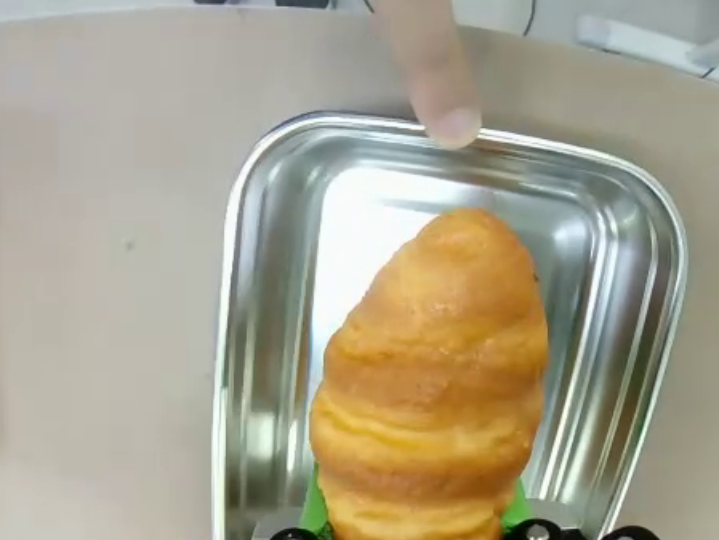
how about the point at (325,481), is it farther than 80 millimetres from the camera
yes
how about the point at (380,125), is it farther than 300 millimetres from the camera
no
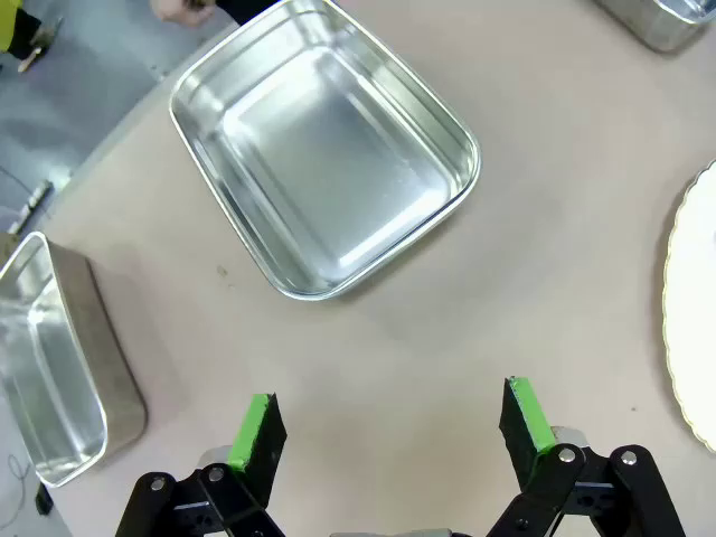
how about the point at (511,470), is it farther than 400 millimetres from the camera
no
how about the point at (386,408), is it farther than 400 millimetres from the camera
no
